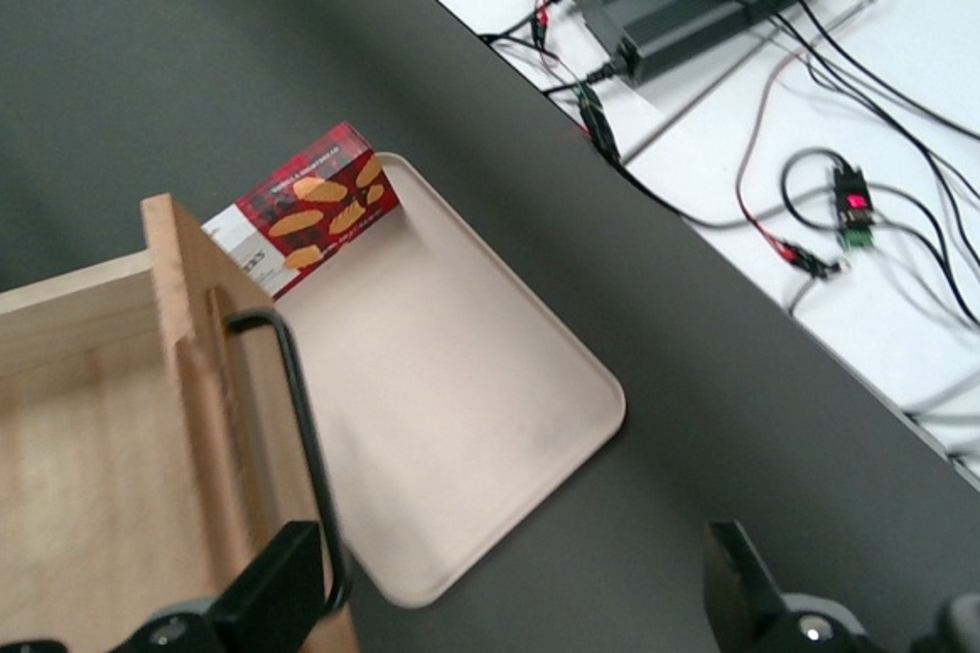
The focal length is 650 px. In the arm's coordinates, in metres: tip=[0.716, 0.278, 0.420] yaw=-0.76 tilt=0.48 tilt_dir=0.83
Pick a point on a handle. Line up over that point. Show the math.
Handle: at (287, 343)
Where the gripper would land: (547, 541)
Offset right in the image ≈ -0.116 m
Offset up in the image ≈ 0.089 m
Image right, in the arm's axes = (cos(yaw), sin(yaw)) = (cos(-0.76), sin(-0.76)) = (0.725, -0.689)
Image up, in the arm's axes = (-sin(yaw), cos(yaw)) = (0.689, 0.725)
Move = offset right * image right + offset up * image up = -0.116 * (0.725, -0.689) + 0.089 * (0.689, 0.725) = (-0.023, 0.144) m
Target = tip + move = (0.716, 0.278) + (-0.023, 0.144) = (0.693, 0.422) m
Distance to move = sqrt((-0.023)^2 + 0.144^2) = 0.146 m
Lined up to begin with (within 0.02 m)? 0.146 >= 0.02, so no
